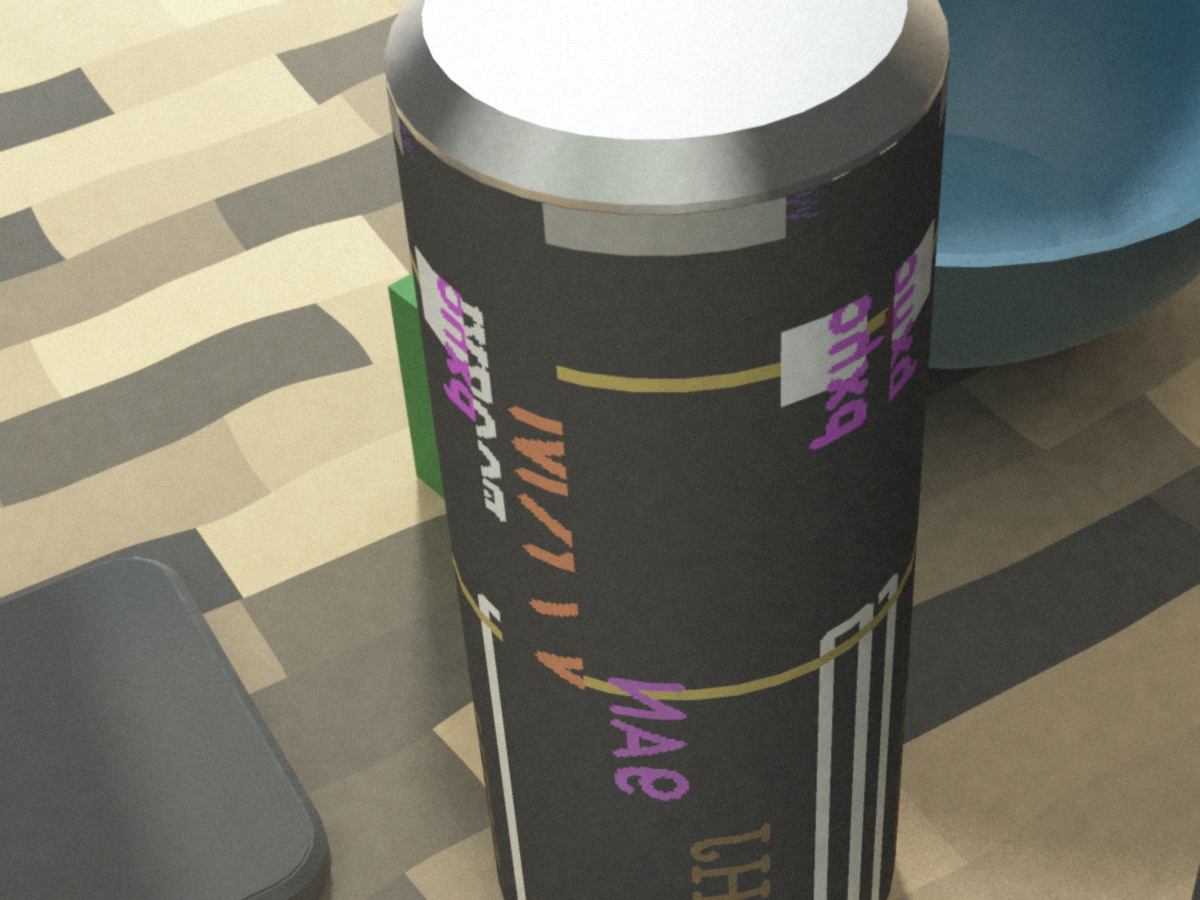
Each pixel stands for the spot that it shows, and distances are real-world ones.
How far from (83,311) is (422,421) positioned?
0.275ft

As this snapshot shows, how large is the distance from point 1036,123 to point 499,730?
200 millimetres

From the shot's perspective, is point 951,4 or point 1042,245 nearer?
point 1042,245

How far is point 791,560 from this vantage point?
0.709 ft

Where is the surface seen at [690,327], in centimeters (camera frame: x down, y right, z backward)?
(-1.1, 0.8, -19.3)

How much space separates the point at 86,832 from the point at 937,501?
0.139m

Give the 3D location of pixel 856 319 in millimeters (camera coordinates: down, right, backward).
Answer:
(-12, 24, -200)

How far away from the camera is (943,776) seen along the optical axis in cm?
30.0

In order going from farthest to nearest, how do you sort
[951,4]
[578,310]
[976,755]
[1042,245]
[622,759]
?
[951,4], [1042,245], [976,755], [622,759], [578,310]

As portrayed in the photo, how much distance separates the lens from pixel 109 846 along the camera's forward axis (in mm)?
289

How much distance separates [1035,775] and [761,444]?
0.378ft

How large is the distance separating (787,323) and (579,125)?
0.087 ft

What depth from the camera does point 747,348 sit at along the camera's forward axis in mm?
195

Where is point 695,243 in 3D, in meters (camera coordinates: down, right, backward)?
(-0.018, 0.008, -0.186)

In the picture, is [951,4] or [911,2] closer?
[911,2]

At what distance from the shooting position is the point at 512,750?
24.8 cm

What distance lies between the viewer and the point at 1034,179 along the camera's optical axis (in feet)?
1.293

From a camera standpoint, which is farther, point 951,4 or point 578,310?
point 951,4

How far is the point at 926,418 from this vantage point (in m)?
0.355

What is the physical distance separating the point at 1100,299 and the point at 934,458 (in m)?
0.040

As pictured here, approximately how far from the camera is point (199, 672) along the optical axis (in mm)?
311

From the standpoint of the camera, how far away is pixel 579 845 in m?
0.250

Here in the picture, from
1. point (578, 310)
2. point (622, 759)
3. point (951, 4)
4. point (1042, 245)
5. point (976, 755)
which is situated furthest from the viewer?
point (951, 4)
